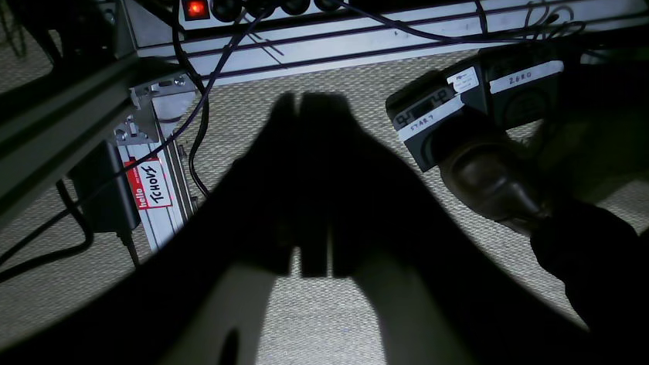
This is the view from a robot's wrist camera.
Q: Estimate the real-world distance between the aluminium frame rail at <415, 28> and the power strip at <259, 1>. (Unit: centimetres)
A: roughly 19.2 centimeters
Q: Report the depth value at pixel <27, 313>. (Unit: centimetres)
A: Close to 74.1 centimeters.
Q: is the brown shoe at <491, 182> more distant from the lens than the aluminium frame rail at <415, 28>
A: Yep
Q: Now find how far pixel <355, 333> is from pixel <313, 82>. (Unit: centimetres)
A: My estimate is 50.8 centimeters.
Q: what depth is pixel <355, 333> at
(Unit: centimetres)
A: I'd say 84.3 centimeters.
